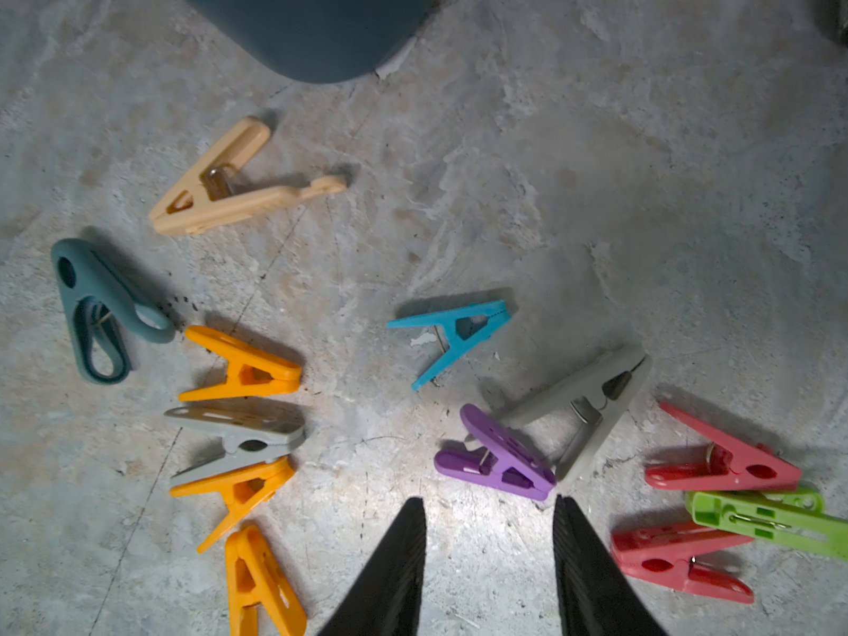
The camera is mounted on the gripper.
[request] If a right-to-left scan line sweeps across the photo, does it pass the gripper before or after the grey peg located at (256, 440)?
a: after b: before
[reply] b
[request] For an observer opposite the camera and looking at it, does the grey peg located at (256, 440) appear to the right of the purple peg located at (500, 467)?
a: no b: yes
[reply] b
